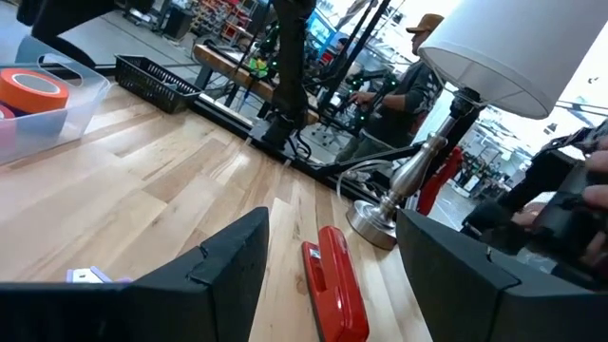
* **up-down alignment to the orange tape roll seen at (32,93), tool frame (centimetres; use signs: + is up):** 2.4
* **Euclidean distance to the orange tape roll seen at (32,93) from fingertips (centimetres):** 40.5
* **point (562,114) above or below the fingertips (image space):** above
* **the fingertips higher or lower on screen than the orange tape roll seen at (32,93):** lower
